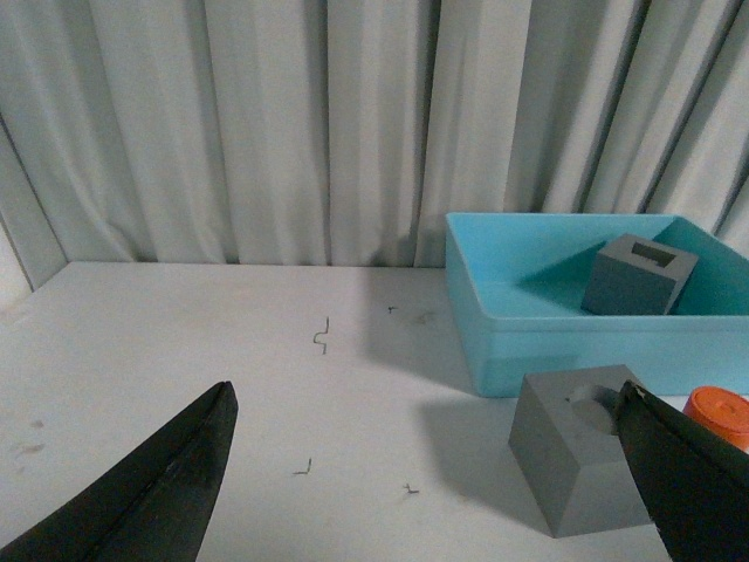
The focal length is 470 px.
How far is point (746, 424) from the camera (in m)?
0.33
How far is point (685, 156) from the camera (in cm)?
58.2
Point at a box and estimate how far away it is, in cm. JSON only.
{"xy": [519, 268], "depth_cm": 63.8}
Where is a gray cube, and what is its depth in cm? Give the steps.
Location: (565, 447)
Endpoints: (569, 371), (584, 533)
Apparent size = sqrt((584 - 569)^2 + (533 - 371)^2) = 163 px
Physical size ≈ 11.7 cm
Distance from the camera = focal length * physical size / apparent size = 470 * 11.7 / 163 = 33.7 cm
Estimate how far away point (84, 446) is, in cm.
40.5
